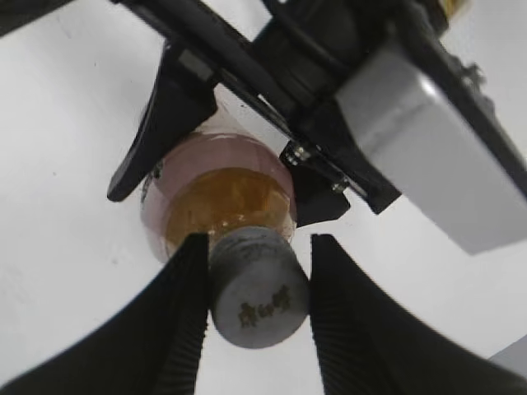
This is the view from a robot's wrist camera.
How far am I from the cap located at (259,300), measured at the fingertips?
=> About 0.012 m
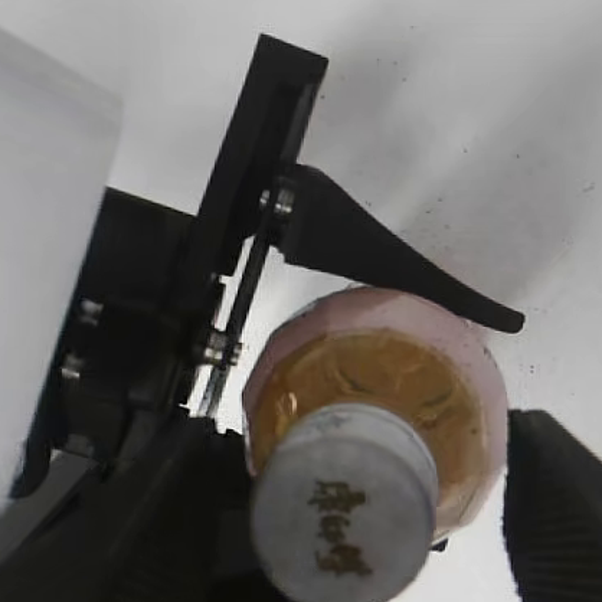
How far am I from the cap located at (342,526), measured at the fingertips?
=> About 0.012 m
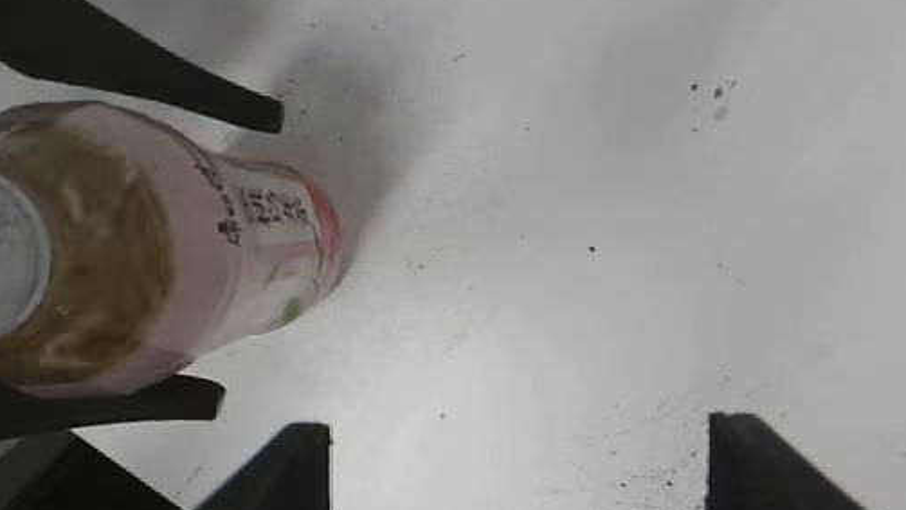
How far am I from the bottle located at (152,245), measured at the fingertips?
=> About 0.099 m
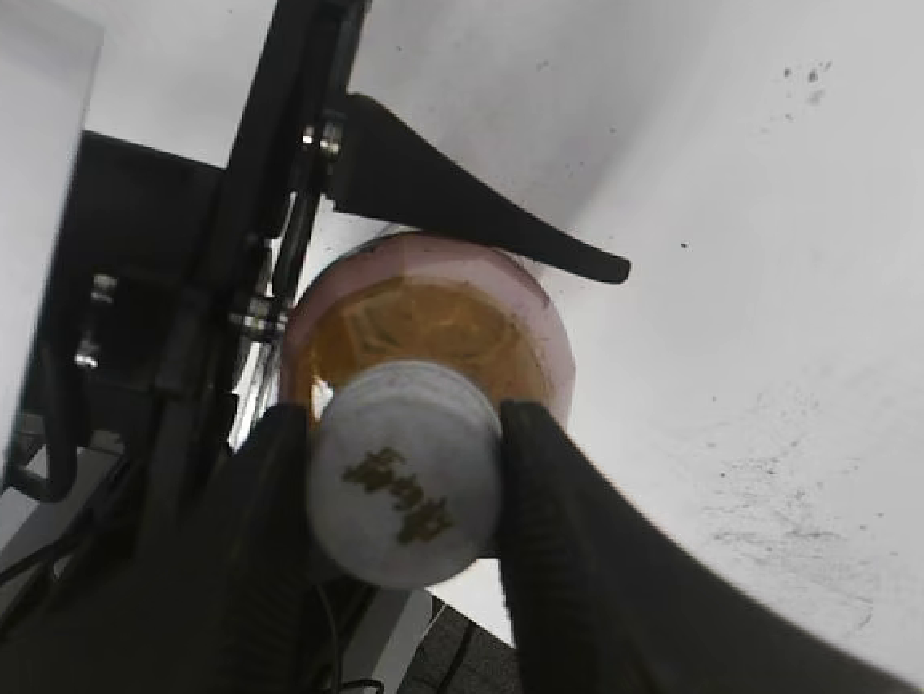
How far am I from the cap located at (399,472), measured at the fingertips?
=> About 0.009 m
